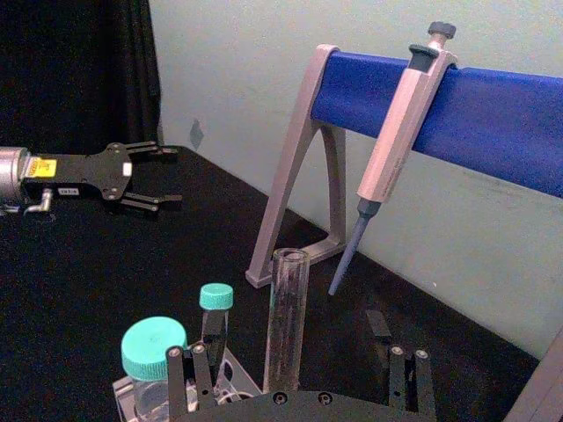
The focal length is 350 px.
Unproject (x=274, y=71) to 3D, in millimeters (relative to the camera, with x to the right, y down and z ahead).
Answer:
(-7, -231, 571)

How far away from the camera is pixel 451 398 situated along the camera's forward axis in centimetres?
30.8

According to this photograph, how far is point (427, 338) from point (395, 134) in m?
0.235

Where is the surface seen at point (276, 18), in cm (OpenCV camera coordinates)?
(-0.4, -30.1, 53.5)

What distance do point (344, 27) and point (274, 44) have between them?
14.5cm

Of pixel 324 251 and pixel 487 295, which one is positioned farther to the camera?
pixel 324 251

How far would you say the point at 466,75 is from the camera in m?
0.249

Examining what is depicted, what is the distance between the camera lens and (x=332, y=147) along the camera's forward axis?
0.413 metres

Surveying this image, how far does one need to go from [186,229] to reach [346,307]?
267mm

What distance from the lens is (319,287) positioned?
0.433 metres

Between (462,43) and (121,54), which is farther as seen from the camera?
(121,54)

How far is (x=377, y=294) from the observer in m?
0.428

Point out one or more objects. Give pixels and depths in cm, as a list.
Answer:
- test tube [287,308]: 16.8 cm

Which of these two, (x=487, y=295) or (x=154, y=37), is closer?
(x=487, y=295)

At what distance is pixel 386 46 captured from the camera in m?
0.408

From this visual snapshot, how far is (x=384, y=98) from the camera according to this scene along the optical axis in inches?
11.68

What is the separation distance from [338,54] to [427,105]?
121 mm

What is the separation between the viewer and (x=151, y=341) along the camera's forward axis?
188 mm
